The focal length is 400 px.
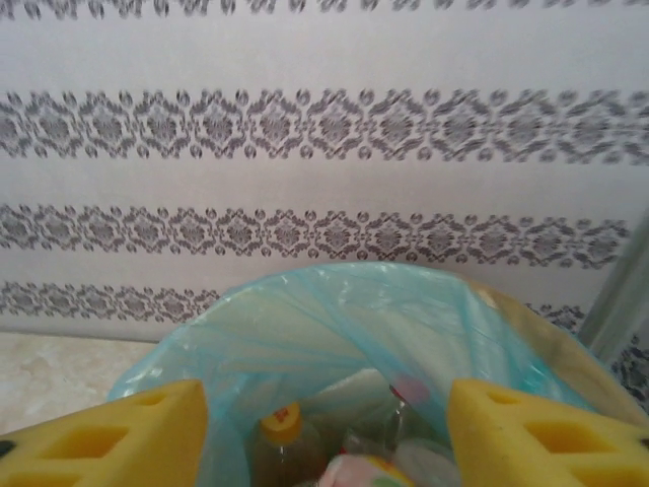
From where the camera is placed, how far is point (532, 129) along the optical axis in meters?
0.375

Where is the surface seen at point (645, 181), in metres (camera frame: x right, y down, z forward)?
(0.321, -0.067, 0.394)

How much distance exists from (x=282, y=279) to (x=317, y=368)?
0.077m

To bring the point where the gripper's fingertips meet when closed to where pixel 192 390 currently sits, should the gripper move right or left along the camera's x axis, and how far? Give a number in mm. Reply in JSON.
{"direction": "left", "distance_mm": 29}

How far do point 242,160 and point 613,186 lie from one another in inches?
15.02

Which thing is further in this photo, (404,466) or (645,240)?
(645,240)

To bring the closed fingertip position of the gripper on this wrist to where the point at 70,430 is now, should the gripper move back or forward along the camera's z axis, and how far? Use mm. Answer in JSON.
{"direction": "back", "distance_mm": 25}

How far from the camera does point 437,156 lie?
401mm

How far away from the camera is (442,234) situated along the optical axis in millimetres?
457

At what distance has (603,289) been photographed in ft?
1.577

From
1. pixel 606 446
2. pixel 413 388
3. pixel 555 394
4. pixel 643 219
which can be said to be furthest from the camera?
pixel 643 219

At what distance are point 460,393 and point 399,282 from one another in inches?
7.82

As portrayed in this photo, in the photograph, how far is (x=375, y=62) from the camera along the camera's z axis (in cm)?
35.2

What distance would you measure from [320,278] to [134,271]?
0.364 metres

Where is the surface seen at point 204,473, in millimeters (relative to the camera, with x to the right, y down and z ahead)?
(-63, 119, 208)

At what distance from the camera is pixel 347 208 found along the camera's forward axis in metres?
0.449

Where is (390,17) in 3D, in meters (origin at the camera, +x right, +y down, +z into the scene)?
(0.055, -0.192, 0.330)

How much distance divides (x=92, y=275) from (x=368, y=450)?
445 millimetres

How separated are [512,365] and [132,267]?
474 millimetres

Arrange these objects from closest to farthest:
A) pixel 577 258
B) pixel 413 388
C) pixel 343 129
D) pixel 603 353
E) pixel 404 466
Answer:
pixel 404 466
pixel 413 388
pixel 343 129
pixel 577 258
pixel 603 353

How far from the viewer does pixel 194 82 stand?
0.378 metres

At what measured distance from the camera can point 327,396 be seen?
31.4 centimetres

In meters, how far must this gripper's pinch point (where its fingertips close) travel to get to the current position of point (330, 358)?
0.213

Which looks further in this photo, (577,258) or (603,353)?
(603,353)

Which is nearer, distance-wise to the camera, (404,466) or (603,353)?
(404,466)

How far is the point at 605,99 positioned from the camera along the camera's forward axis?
1.156ft

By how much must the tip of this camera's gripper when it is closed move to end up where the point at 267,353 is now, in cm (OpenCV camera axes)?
(-4.0, 3.7, 17.9)
